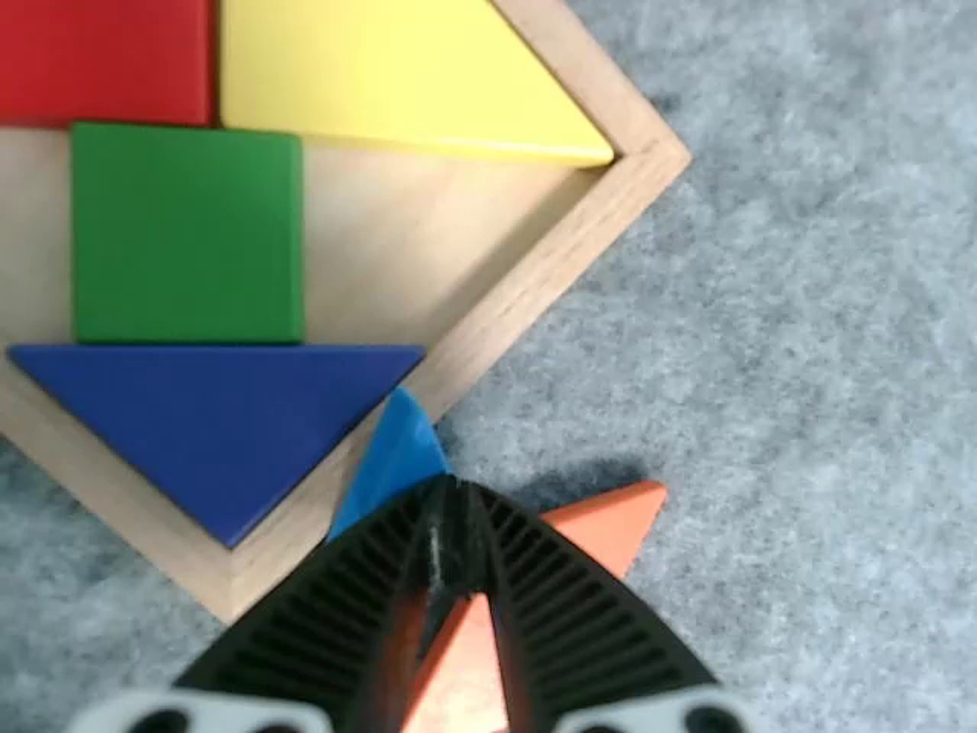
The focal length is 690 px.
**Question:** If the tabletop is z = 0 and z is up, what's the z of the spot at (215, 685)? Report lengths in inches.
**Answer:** 2.0 inches

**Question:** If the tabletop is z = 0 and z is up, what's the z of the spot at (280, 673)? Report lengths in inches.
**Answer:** 1.9 inches

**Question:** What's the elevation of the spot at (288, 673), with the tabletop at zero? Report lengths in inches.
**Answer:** 1.9 inches

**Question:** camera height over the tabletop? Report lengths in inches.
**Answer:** 5.2 inches

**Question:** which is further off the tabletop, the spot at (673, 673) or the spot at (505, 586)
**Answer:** the spot at (673, 673)

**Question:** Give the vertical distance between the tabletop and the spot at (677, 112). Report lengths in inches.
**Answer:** 0.0 inches

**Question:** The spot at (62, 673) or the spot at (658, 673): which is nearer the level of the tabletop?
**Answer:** the spot at (62, 673)

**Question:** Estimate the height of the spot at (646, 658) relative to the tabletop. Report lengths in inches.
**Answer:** 2.1 inches

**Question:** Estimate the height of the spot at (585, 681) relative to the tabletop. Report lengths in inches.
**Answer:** 2.1 inches

